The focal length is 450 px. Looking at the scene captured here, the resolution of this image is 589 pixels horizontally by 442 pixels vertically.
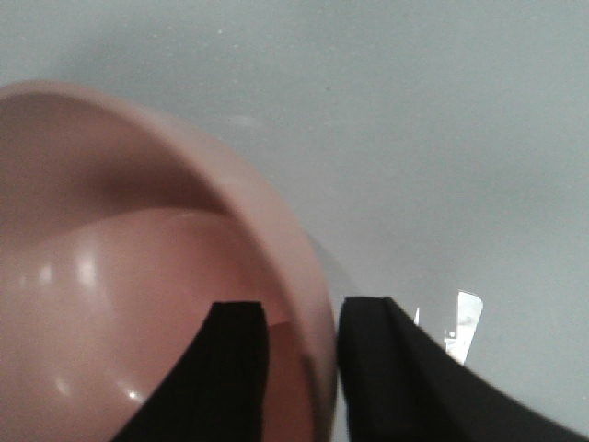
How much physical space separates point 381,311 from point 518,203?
78 millimetres

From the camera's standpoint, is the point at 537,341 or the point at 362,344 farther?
the point at 537,341

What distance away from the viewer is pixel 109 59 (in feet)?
0.54

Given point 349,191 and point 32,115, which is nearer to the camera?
point 32,115

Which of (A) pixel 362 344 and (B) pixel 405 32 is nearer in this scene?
(A) pixel 362 344

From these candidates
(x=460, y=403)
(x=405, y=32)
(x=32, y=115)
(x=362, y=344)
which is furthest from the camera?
(x=405, y=32)

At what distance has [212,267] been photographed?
156 millimetres

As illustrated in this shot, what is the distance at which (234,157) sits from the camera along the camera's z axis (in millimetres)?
161

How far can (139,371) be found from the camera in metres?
0.16

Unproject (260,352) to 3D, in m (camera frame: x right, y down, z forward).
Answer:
(-0.007, 0.030, 0.097)

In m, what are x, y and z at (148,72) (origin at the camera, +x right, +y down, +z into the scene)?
(-0.051, -0.049, 0.163)

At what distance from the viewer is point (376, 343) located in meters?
0.09

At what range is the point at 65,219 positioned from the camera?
0.496 feet

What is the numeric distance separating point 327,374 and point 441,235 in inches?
3.08

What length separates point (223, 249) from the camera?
0.15 m

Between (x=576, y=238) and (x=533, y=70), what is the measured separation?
2.24 inches

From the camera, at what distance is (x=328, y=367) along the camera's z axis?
102mm

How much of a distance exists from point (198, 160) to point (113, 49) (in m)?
0.06

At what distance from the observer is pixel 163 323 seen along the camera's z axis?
0.522ft

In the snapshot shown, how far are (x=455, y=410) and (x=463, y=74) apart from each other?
4.60 inches

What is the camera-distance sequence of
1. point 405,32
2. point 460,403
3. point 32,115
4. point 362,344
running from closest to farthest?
1. point 460,403
2. point 362,344
3. point 32,115
4. point 405,32

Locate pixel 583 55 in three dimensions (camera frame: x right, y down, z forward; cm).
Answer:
(9.3, -4.9, 14.5)

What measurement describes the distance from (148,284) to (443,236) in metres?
0.10
